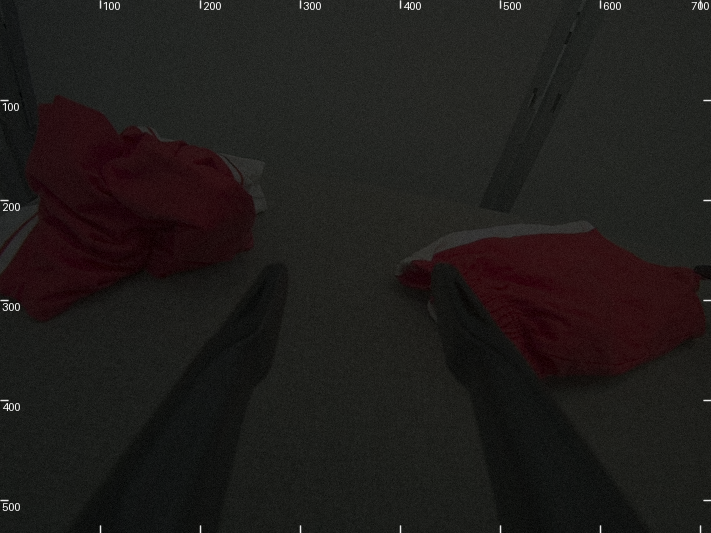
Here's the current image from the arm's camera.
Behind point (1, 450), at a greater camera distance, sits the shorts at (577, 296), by 0.09 metres.
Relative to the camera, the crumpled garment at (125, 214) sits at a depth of 0.23 metres.
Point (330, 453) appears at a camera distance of 0.19 metres.
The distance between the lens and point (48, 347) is 0.20 metres.
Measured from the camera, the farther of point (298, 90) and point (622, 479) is point (298, 90).
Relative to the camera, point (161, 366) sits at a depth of 0.21 metres.
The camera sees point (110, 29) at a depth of 0.63 metres.
